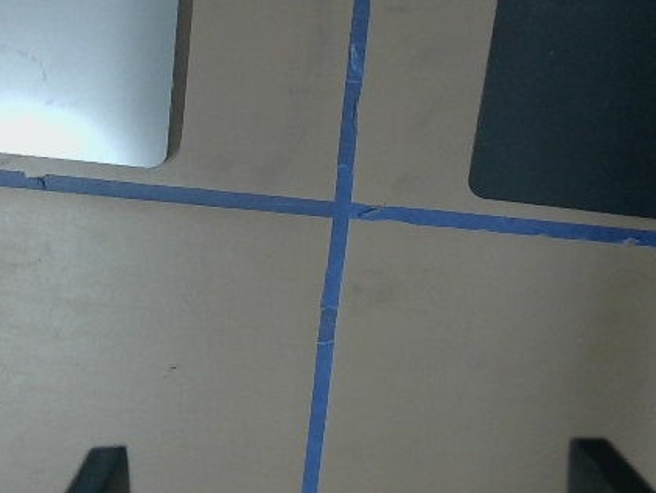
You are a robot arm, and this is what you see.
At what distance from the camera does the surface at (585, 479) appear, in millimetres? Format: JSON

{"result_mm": 142}

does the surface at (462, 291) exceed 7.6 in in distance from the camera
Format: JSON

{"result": true}

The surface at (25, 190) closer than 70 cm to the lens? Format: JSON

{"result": true}

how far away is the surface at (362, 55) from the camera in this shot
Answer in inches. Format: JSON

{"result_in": 16.4}

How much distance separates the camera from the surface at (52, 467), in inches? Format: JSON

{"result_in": 18.3}

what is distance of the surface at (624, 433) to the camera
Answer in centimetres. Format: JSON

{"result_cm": 48.0}

